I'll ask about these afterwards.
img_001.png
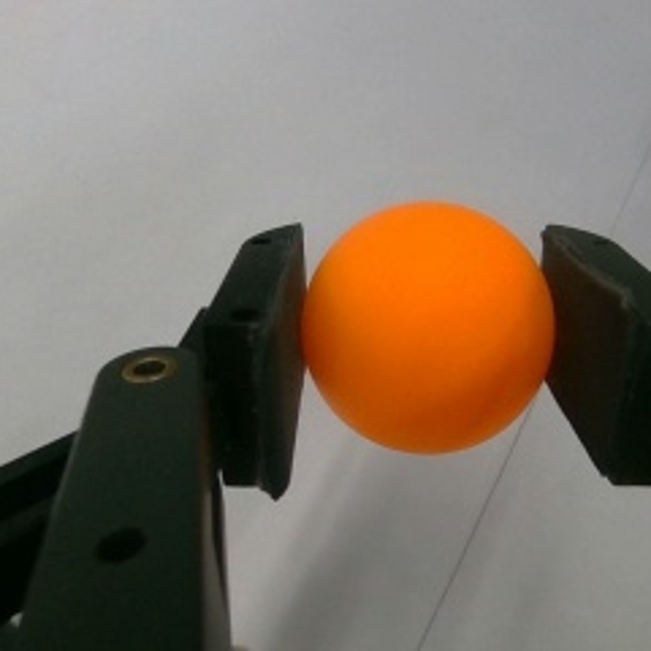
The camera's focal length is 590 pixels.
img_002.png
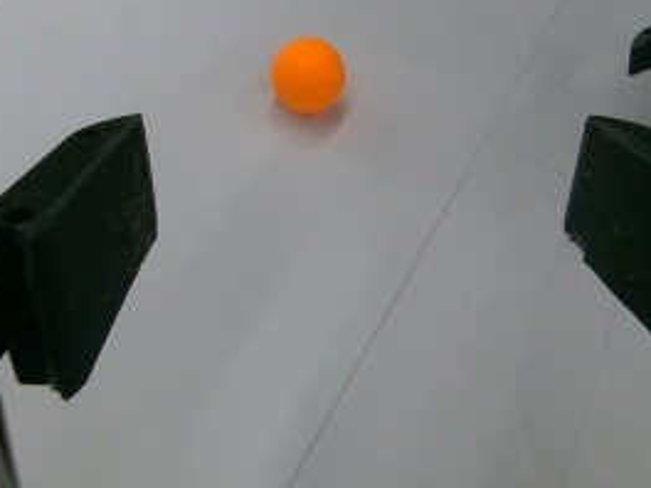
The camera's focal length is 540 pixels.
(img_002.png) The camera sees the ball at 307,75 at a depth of 0.272 m.
